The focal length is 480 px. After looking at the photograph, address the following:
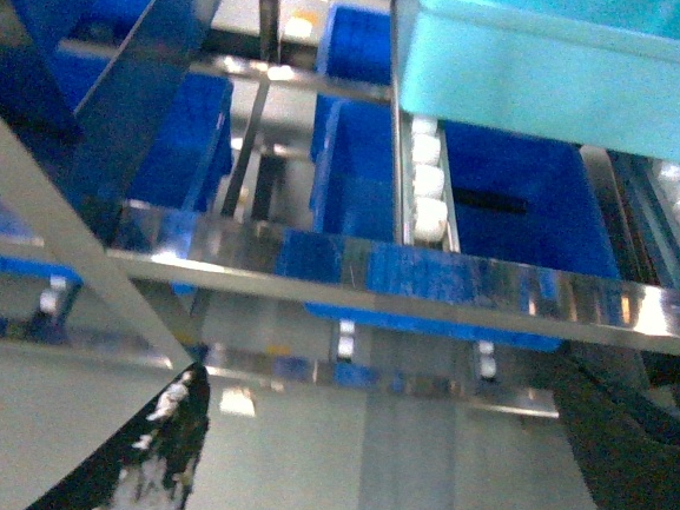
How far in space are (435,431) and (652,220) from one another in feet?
1.96

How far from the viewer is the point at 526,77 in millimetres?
360

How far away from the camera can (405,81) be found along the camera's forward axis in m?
0.39

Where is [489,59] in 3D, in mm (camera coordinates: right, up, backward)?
(109, 143, -350)

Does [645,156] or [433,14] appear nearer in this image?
[433,14]

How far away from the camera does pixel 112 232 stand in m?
0.31

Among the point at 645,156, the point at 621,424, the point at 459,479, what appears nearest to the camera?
the point at 621,424

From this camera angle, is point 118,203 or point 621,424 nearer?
point 621,424

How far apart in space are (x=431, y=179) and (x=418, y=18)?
11.2cm

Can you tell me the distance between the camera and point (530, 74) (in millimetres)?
358

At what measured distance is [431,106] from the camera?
0.40m

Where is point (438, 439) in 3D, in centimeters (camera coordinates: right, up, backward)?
(19.0, -35.7, -90.2)

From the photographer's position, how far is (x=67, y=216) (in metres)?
0.26

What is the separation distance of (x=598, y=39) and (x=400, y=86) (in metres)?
0.15

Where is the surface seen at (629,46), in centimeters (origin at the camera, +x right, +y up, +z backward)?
(20.3, 14.6, -33.6)

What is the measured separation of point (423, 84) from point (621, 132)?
0.17 m

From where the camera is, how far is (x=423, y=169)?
35.7cm

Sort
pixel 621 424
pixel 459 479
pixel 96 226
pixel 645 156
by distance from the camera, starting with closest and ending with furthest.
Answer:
1. pixel 621 424
2. pixel 96 226
3. pixel 645 156
4. pixel 459 479

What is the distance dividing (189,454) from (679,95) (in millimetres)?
437

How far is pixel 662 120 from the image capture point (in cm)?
39.2

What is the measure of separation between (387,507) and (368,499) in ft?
0.12

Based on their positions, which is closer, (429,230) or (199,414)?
(199,414)

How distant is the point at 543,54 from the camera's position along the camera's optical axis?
34.3 centimetres
